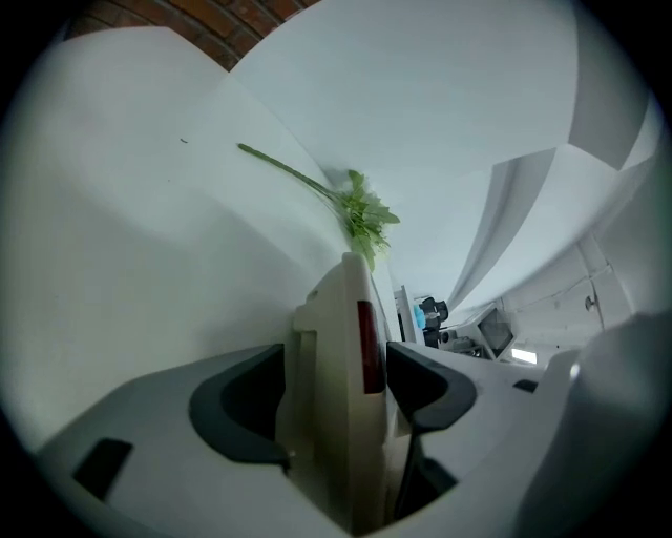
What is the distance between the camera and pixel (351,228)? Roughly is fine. 28 cm
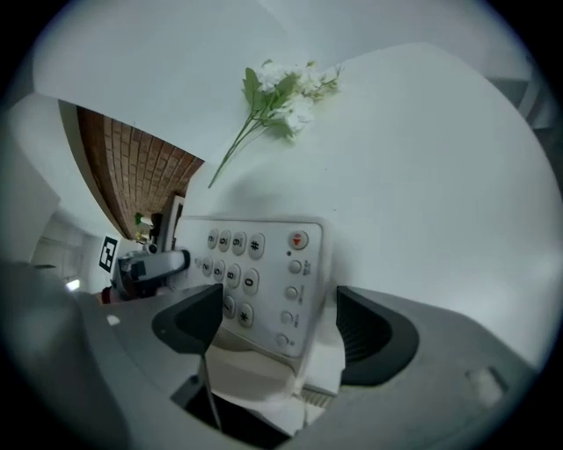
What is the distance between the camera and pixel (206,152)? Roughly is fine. 34 cm
